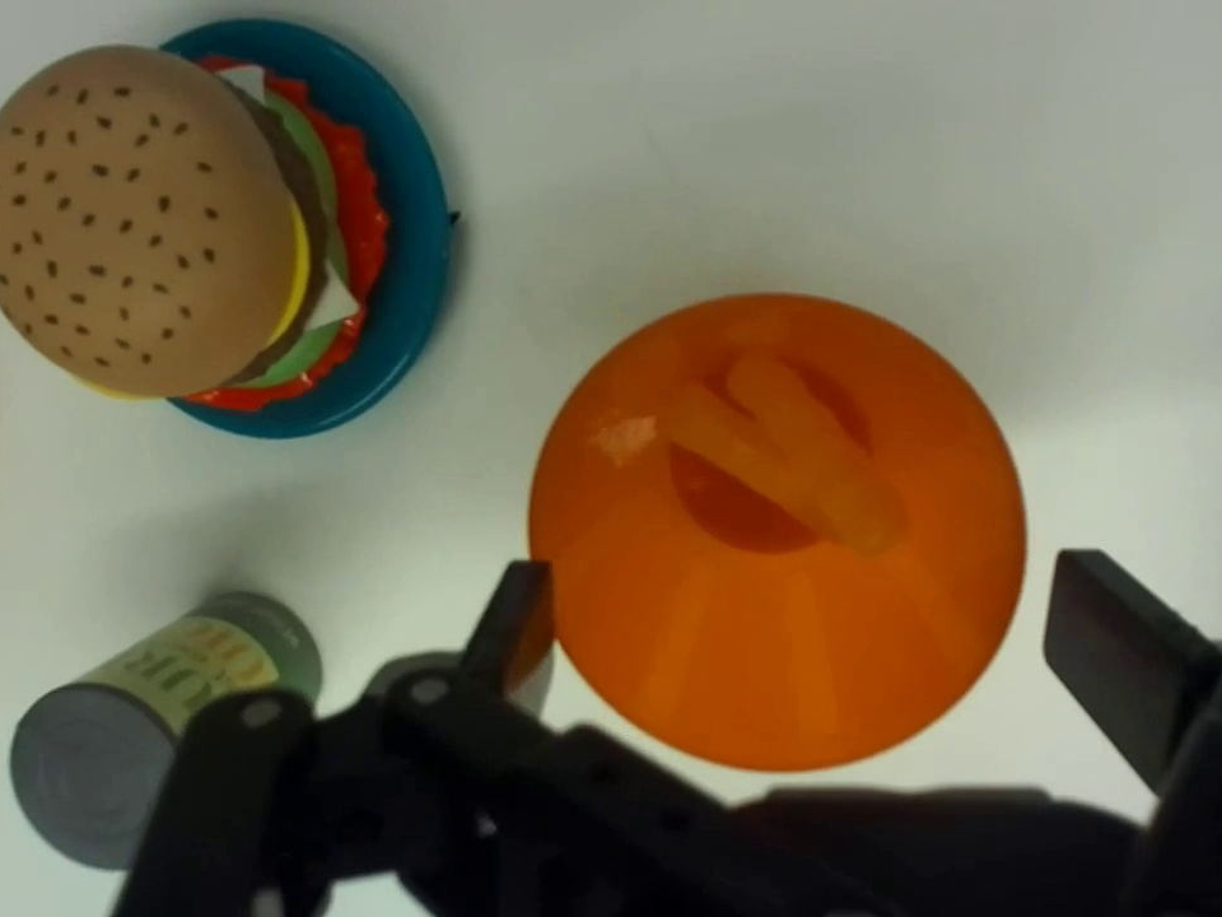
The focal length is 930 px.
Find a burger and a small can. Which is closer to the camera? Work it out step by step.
Burger: pixel (181, 220), depth ≈ 17.2 cm
Small can: pixel (96, 734), depth ≈ 20.0 cm
Depths: 17.2 < 20.0
Closer: burger
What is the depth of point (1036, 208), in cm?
20.6
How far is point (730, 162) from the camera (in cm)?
21.5
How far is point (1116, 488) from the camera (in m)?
0.215
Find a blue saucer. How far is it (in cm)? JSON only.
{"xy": [350, 93], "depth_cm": 21.5}
